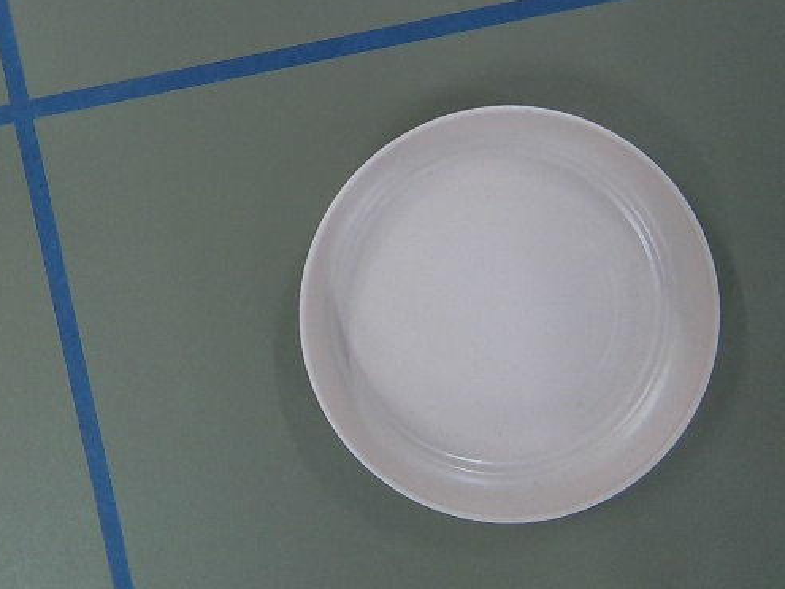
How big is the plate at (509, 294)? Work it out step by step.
Real size ≈ 20.1 cm
Edge pixels: (300, 314), (717, 314)
Size in pixels = 717 - 300 = 417 px
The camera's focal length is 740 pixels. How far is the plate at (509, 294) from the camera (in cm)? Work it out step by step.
Depth = focal length * real size / size in pixels = 740 * 20.1 / 417 = 35.7 cm
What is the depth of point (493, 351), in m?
0.376
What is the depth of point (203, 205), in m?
0.381
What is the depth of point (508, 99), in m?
0.375
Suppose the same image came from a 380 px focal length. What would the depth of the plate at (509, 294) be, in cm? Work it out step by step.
Depth = focal length * real size / size in pixels = 380 * 20.1 / 417 = 18.3 cm
